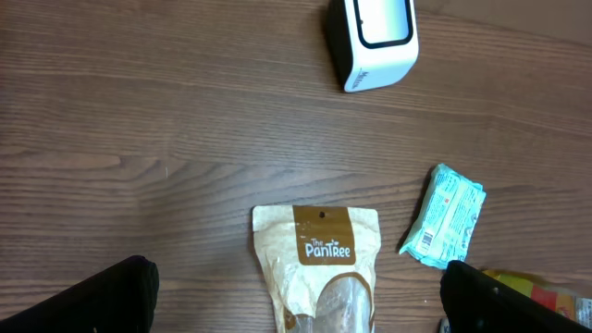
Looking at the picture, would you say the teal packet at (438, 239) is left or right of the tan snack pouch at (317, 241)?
right

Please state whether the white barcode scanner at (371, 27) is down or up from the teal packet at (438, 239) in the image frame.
up

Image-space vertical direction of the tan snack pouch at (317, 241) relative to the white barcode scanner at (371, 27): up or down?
down

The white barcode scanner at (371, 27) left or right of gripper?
right

